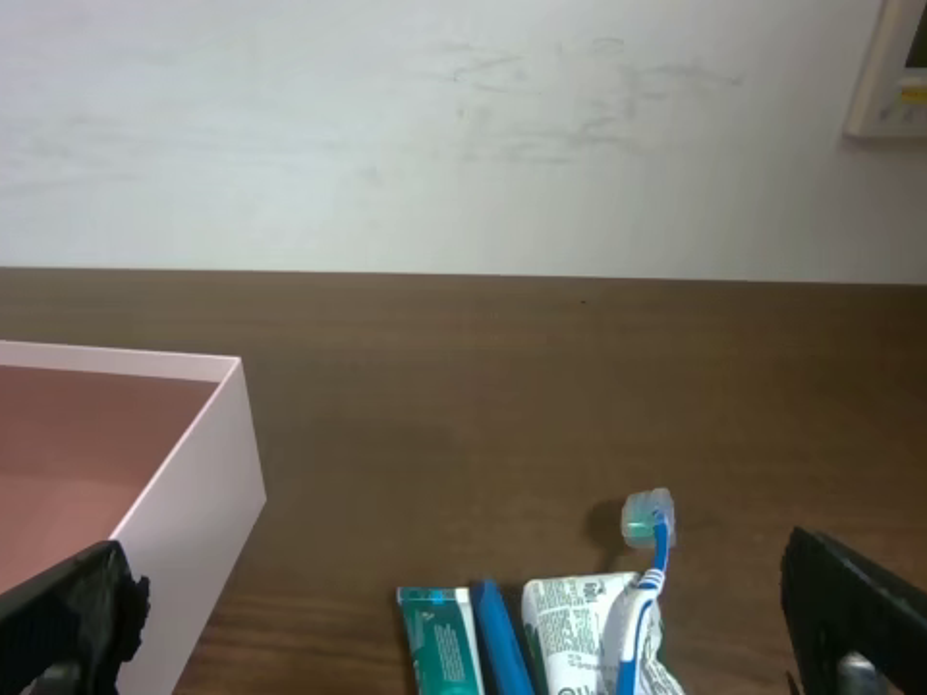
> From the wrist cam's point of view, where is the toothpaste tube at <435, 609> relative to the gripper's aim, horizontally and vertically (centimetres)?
right by 0.0; down by 14.9
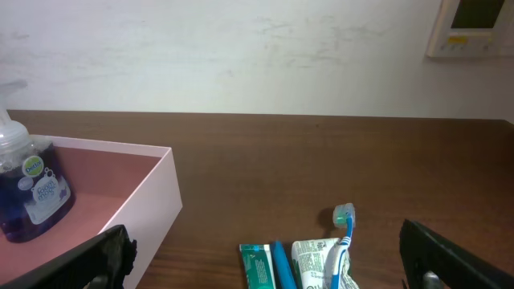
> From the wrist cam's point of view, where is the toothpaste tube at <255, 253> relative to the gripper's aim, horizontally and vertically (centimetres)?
right by 0.0; down by 14.9
